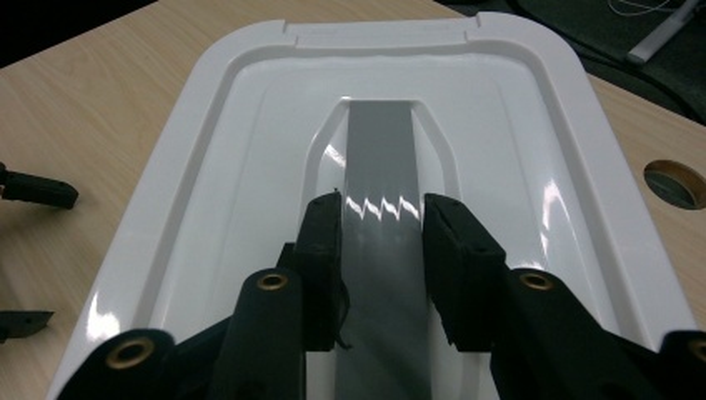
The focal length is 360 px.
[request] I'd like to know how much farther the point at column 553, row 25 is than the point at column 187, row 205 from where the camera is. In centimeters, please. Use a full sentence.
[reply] How much farther the point at column 553, row 25 is than the point at column 187, row 205 from the camera: 135.6 cm.
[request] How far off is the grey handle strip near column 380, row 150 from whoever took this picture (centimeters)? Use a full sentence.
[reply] The image puts the grey handle strip near column 380, row 150 at a depth of 12.7 cm.
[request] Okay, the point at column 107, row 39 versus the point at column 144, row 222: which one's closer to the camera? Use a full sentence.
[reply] Looking at the point at column 107, row 39 and the point at column 144, row 222, what sits nearer the lens is the point at column 144, row 222.
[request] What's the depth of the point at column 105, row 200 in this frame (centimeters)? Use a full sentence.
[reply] The point at column 105, row 200 has a depth from the camera of 28.2 cm.
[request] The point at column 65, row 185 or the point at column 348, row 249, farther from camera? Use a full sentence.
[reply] Comparing the point at column 65, row 185 with the point at column 348, row 249, the object at greater depth is the point at column 65, row 185.
